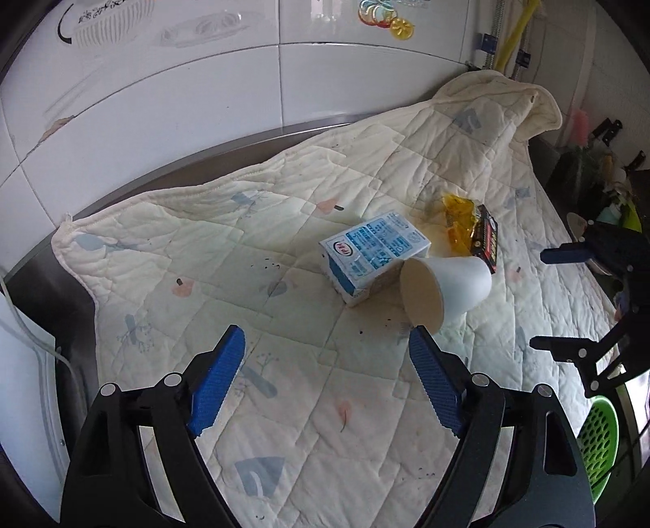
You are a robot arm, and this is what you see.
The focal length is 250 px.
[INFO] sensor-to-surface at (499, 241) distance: 321 mm
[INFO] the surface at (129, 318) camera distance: 224 mm
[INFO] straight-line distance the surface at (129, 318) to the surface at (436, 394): 312 mm
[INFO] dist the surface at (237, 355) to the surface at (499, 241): 384 mm
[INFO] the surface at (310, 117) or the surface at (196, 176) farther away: the surface at (310, 117)
